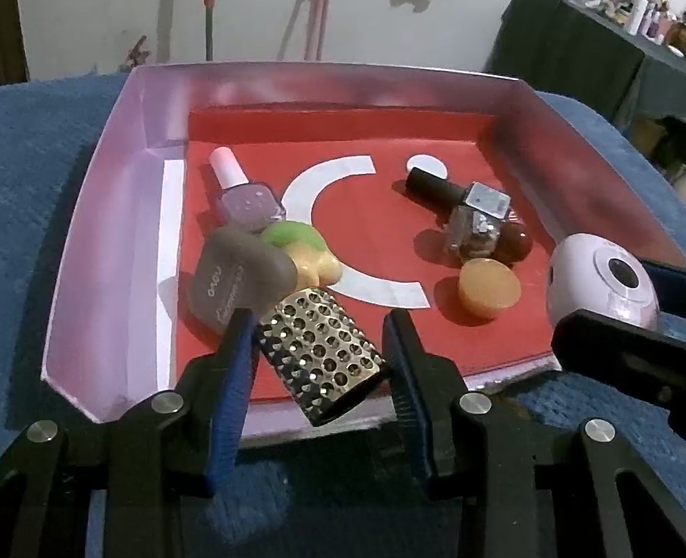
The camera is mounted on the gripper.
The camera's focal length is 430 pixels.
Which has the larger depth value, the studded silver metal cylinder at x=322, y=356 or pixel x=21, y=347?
Between the studded silver metal cylinder at x=322, y=356 and pixel x=21, y=347, the more distant from the lens is pixel x=21, y=347.
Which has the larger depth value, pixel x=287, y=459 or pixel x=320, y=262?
Between pixel x=287, y=459 and pixel x=320, y=262, the more distant from the lens is pixel x=320, y=262.
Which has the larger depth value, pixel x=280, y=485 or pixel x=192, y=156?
Between pixel x=280, y=485 and pixel x=192, y=156, the more distant from the lens is pixel x=192, y=156.
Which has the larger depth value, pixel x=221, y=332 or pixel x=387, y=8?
Between pixel x=221, y=332 and pixel x=387, y=8, the more distant from the lens is pixel x=387, y=8.
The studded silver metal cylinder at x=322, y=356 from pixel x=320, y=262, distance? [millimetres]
distance from the studded silver metal cylinder at x=322, y=356 to pixel x=320, y=262 is roughly 106mm
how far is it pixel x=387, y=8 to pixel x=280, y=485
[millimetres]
The 3D distance between pixel x=387, y=8 and pixel x=280, y=485 comes to 1524mm.
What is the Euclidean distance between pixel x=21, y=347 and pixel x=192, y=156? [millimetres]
The 3D distance between pixel x=21, y=347 and pixel x=192, y=156 comes to 178mm.
